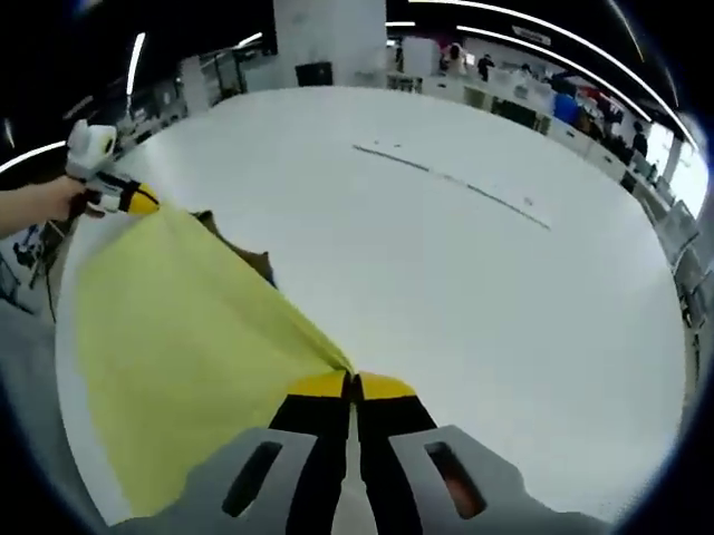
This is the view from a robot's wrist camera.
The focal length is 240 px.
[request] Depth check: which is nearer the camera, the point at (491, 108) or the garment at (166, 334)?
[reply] the garment at (166, 334)
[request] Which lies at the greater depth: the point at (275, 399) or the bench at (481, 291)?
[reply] the bench at (481, 291)
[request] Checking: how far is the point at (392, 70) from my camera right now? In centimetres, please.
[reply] 175.7 cm
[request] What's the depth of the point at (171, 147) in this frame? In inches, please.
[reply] 21.4 in
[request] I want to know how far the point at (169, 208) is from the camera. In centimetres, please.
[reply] 25.1 cm
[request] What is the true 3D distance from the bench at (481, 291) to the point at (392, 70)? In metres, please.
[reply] 2.600 m
